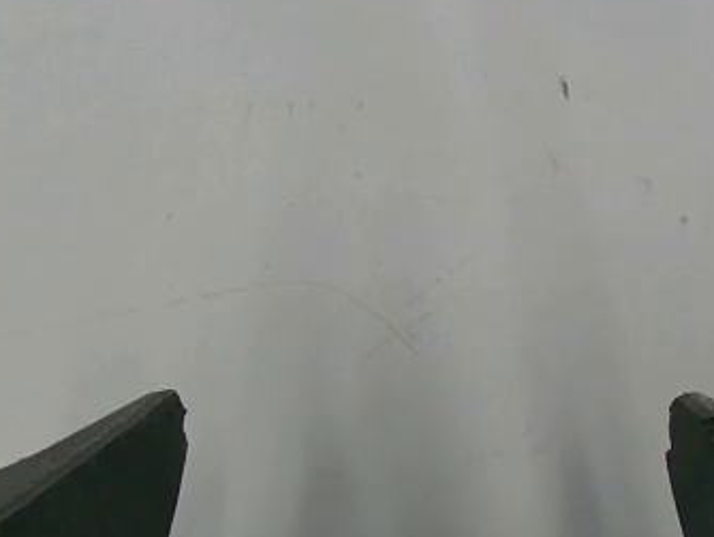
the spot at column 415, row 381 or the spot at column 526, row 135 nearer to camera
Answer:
The spot at column 415, row 381.
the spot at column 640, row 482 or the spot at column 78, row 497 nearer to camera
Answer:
The spot at column 78, row 497.
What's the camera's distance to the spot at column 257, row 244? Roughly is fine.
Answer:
26 centimeters.
